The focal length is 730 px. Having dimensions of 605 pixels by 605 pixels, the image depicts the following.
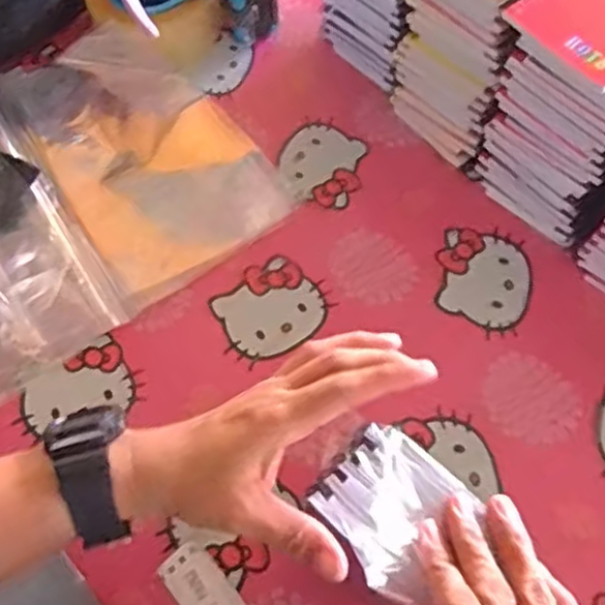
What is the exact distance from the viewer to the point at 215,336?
0.548 metres

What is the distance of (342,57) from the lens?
2.198 ft

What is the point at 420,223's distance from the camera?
1.956 ft

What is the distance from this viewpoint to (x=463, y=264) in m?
0.579

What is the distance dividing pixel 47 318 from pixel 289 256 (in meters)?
0.191

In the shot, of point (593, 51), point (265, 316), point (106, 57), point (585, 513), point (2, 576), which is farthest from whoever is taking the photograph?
point (106, 57)

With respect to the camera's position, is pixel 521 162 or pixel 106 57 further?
pixel 106 57

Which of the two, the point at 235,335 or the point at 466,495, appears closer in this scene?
the point at 466,495

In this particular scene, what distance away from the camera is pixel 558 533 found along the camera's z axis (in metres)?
0.495

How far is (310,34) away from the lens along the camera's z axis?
2.247 ft

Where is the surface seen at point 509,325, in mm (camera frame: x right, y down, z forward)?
(152, 15, 555)

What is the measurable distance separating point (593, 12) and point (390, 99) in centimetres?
20.8

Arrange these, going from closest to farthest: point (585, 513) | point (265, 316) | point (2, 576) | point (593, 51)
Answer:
point (2, 576), point (593, 51), point (585, 513), point (265, 316)

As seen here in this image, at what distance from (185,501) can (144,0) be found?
473 millimetres

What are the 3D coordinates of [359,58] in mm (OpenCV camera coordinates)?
(51, -225, 660)

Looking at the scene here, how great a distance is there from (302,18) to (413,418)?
40.7 cm

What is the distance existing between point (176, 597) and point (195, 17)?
479 mm

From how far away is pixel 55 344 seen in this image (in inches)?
20.86

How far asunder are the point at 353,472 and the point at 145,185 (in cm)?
32.1

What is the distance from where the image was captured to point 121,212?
57.4 cm

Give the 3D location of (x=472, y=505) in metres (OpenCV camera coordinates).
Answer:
(0.081, 0.096, 0.365)

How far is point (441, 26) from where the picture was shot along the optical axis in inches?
21.67

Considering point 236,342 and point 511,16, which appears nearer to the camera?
point 511,16
